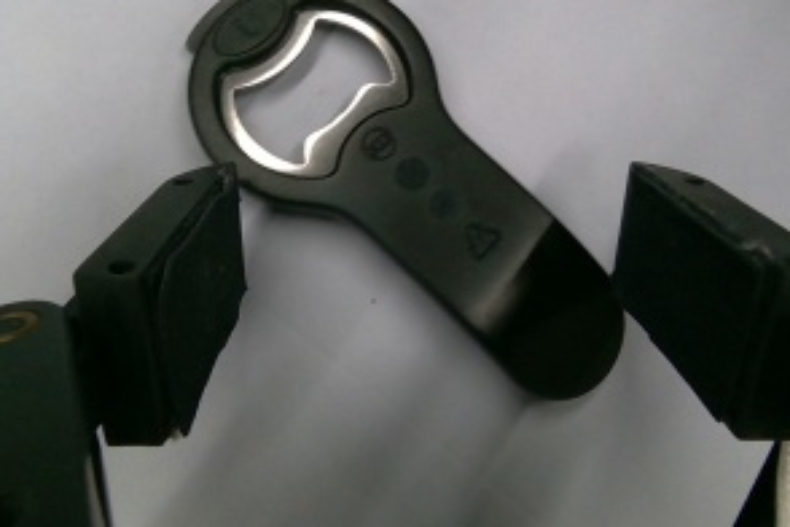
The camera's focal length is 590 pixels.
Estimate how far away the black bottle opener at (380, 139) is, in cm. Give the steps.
Actual size: about 9.6 cm
Edges: (208, 15), (622, 315)
Size in the image = sqrt((622 - 208)^2 + (315 - 15)^2) = 511 px
Depth = focal length * actual size / size in the image = 590 * 9.6 / 511 = 11.1 cm
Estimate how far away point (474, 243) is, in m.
0.102
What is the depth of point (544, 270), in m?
0.102
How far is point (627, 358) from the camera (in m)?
0.115
